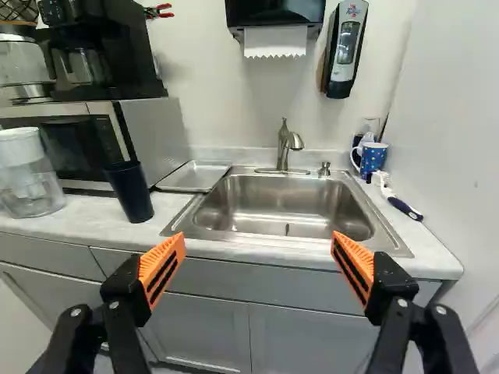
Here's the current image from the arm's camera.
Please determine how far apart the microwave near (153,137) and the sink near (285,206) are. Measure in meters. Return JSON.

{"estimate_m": 0.614}

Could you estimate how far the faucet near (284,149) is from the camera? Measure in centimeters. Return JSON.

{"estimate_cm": 78.4}

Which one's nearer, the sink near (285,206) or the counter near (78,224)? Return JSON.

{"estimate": "counter"}

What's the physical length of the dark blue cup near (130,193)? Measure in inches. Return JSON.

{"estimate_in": 7.1}

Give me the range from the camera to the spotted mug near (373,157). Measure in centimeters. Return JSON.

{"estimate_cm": 72.9}

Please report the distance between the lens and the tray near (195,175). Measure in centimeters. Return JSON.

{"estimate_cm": 83.8}

